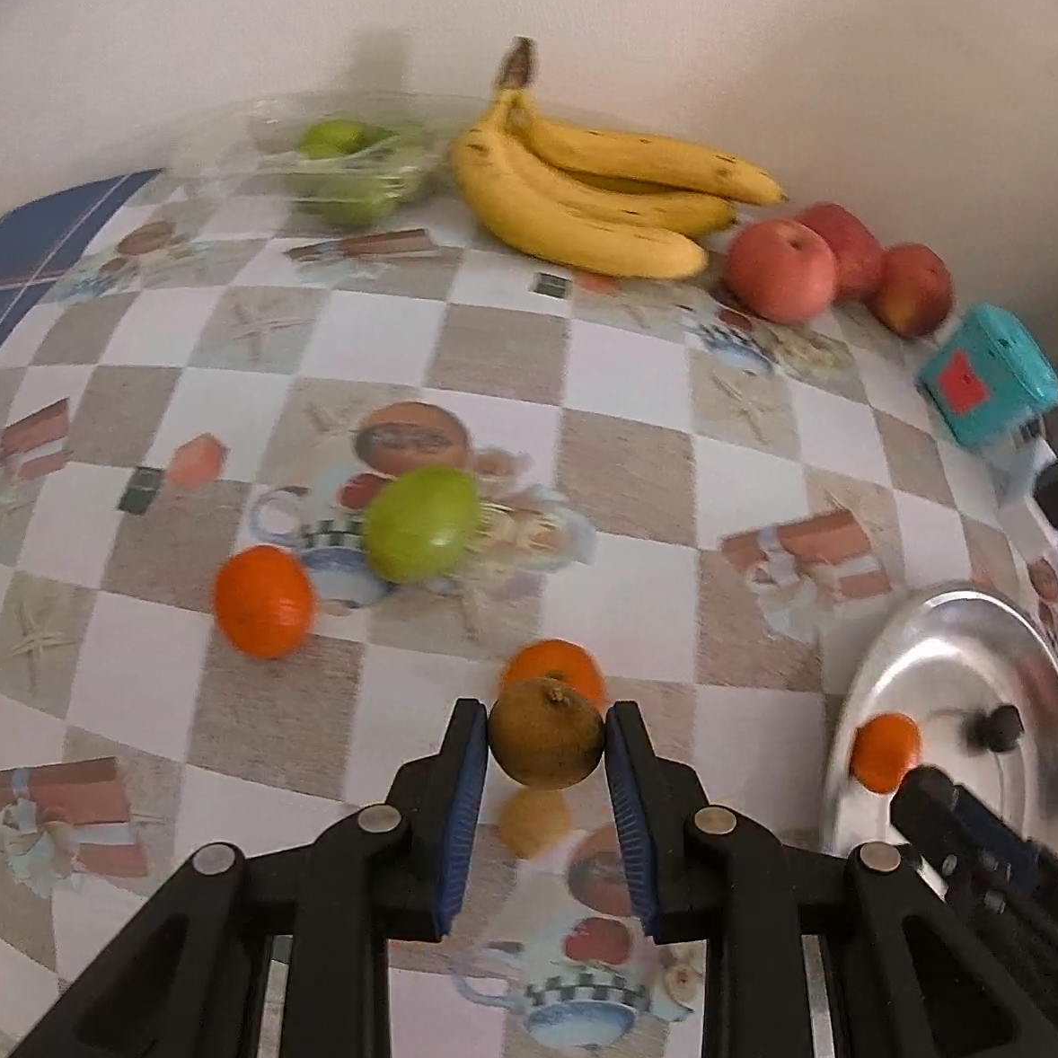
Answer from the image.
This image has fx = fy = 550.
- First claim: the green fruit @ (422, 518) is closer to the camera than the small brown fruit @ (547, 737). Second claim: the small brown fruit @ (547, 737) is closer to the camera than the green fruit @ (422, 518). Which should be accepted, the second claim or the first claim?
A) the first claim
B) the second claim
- B
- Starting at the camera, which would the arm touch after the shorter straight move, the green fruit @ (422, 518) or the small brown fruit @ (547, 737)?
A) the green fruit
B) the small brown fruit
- B
